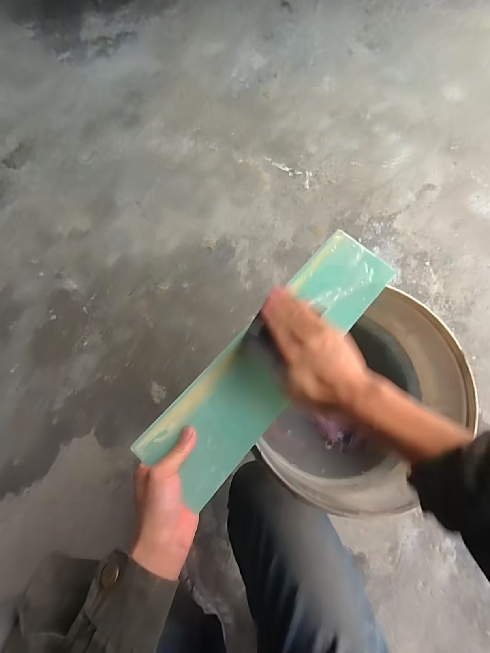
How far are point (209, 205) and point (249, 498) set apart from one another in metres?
0.750

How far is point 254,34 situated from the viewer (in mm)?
969

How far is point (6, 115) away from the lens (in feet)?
2.861

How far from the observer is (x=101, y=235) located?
31.84 inches

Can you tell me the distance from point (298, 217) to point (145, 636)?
2.850 feet

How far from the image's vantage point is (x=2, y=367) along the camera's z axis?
717 mm

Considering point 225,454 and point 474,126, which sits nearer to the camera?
point 225,454

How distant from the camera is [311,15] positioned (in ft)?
3.318

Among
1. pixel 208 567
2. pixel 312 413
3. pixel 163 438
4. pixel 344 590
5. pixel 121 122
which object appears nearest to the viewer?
pixel 163 438

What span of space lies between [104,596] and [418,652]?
0.724 m

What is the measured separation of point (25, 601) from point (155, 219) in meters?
0.793

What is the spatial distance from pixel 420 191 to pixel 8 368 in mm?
1247

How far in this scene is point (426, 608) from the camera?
0.594m

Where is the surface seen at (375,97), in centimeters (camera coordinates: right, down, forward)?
(42.8, -74.9, 93.2)

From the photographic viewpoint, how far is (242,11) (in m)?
0.990

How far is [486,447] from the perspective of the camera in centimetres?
22.3

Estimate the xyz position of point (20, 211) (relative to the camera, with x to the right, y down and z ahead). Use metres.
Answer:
(-0.651, -0.332, 0.823)

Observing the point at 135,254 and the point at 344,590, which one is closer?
the point at 344,590

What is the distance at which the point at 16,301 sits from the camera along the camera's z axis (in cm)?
75.7

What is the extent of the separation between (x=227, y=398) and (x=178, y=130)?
0.897 m

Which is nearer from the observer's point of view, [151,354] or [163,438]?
[163,438]

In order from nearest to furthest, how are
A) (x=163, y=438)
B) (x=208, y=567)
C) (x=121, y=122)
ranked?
(x=163, y=438) < (x=208, y=567) < (x=121, y=122)

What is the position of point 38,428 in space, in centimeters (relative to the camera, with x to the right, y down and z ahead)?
(-48.9, 24.2, 67.3)
